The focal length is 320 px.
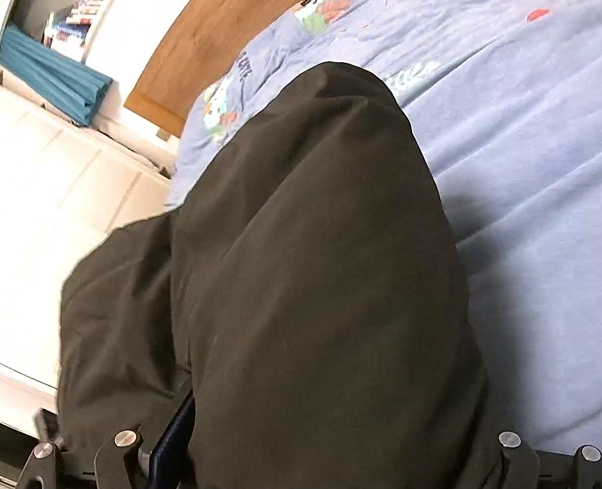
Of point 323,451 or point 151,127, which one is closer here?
point 323,451

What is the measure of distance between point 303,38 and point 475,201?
0.875 meters

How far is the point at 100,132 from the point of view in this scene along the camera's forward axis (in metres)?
1.480

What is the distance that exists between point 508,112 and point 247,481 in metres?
0.268

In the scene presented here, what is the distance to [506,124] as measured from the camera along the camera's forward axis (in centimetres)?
18.6

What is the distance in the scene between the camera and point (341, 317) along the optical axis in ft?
0.240

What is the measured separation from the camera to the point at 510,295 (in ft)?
0.452

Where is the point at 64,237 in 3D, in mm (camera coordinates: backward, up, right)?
(-1084, 74, -1024)

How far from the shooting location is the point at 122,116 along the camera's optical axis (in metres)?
1.444

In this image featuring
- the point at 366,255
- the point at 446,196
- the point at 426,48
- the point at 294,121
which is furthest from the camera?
the point at 426,48

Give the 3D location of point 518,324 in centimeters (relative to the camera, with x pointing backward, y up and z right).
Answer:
(-12.7, -3.7, 11.0)

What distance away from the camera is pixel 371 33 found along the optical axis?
47.9cm

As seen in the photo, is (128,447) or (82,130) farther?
(82,130)

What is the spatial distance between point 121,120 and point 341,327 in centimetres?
187.4

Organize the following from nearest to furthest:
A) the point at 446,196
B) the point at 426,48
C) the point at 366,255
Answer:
the point at 366,255, the point at 446,196, the point at 426,48

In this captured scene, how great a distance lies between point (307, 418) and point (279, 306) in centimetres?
2.9

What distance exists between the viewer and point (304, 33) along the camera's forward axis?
2.639 ft

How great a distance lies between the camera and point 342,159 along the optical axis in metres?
0.096

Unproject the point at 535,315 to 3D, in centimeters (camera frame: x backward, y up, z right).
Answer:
(-12.2, -3.1, 11.7)

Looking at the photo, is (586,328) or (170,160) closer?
(586,328)

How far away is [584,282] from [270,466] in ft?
0.522

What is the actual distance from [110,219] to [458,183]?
4.858 ft

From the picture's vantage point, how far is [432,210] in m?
0.095
